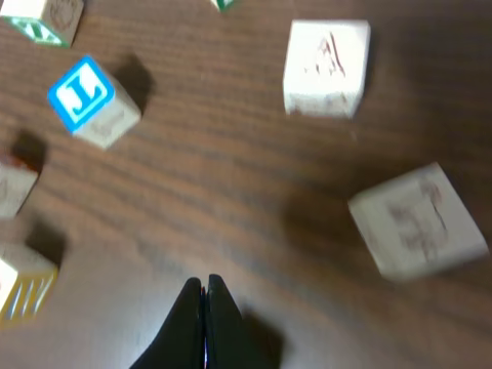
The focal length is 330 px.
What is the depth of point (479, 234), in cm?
11.0
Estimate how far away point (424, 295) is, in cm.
13.5
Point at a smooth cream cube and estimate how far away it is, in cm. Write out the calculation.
Pixel: (329, 42)
Endpoints: (286, 63), (365, 70)
Size in pixels = √((365 - 286)² + (70 - 63)²) = 79 px
True size ≈ 3.1 cm
Depth = focal length · true size / size in pixels = 330 · 3.1 / 79 = 12.9 cm
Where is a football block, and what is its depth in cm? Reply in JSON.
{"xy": [3, 287], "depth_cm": 15.8}
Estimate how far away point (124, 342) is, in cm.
16.7
